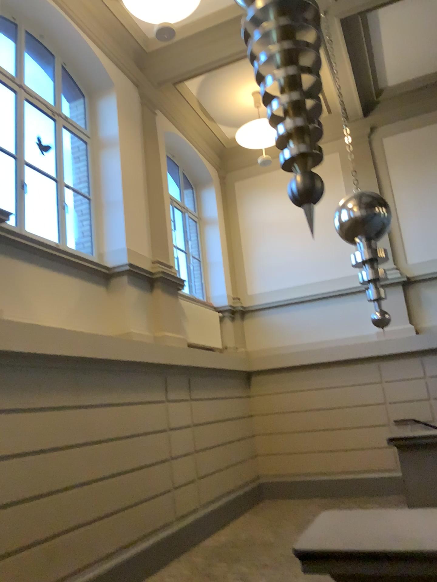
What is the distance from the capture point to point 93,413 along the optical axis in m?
4.16

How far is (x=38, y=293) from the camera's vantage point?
4.43 meters

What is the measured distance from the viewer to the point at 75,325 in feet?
15.9

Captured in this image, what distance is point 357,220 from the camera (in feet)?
16.3

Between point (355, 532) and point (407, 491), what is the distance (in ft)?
11.8

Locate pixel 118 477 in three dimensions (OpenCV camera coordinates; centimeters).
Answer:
(-88, 171, 431)

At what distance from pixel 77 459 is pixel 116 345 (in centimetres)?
106

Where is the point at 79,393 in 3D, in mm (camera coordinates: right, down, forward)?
(-1149, 906, 4043)

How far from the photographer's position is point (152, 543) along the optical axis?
4.59 metres

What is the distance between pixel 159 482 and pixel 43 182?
3253mm

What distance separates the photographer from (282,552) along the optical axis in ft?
14.5

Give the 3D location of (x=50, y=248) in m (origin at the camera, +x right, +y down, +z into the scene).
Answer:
(-1.59, -0.35, 4.61)

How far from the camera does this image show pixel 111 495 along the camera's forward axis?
4.18 meters

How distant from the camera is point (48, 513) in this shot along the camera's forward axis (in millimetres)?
3477

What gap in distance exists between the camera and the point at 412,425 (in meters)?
4.67

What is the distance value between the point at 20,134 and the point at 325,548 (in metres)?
4.44
